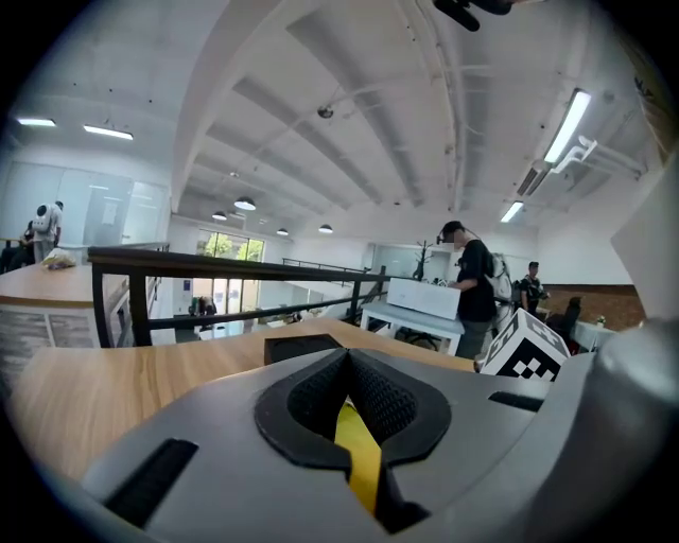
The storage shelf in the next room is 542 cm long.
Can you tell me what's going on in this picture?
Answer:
A fisheye view over a grey and black gripper shows a wooden tabletop in a bright, white-walled workspace with a black railing, where a person in a dark shirt stands by a white table and a few other people are in the background.
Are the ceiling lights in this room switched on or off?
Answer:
The ceiling lights are switched on.
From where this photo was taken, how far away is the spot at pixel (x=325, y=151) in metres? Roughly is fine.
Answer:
3.0 meters, roughly.
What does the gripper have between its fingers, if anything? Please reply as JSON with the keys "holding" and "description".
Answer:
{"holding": true, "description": "a yellow object between the black textured fingers"}
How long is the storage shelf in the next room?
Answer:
542 cm
